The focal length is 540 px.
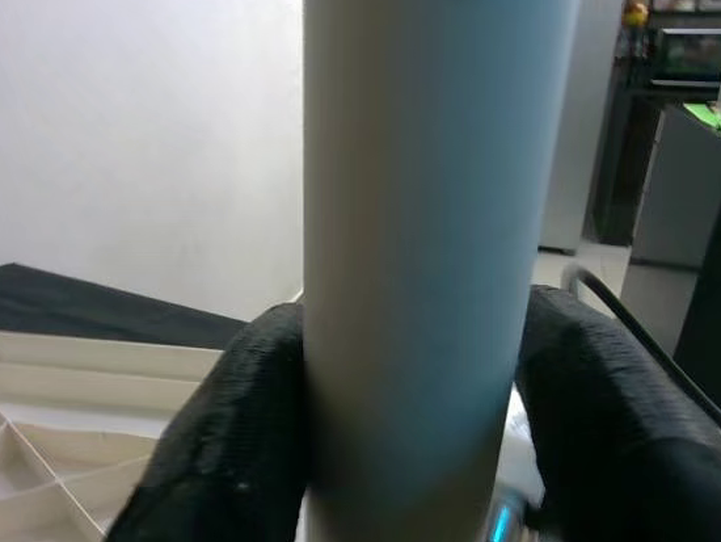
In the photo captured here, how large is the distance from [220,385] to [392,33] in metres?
0.047

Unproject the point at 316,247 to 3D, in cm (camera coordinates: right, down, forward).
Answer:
(-0.5, -0.3, 6.7)

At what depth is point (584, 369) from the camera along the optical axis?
69mm

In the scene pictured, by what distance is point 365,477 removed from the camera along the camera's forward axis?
0.075 meters

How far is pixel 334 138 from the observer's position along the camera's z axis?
60 millimetres

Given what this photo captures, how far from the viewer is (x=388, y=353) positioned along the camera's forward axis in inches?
2.60

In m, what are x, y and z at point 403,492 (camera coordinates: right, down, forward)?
(0.006, 0.030, 0.074)

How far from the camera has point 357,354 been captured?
0.067 metres

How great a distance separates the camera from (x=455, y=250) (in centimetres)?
6.1

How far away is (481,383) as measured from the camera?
7.0 centimetres

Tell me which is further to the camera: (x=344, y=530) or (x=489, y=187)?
(x=344, y=530)

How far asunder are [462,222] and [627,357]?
2.9cm

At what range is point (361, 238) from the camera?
2.44 inches

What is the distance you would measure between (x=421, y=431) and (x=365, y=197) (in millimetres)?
32

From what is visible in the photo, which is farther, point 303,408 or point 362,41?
point 303,408

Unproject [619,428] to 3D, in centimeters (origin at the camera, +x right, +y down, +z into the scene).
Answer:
(3.0, 1.8, 6.1)

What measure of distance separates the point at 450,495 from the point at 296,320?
0.110 ft

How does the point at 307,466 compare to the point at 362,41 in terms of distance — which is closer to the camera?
the point at 362,41

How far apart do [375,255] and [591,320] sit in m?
0.035

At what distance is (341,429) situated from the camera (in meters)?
0.073
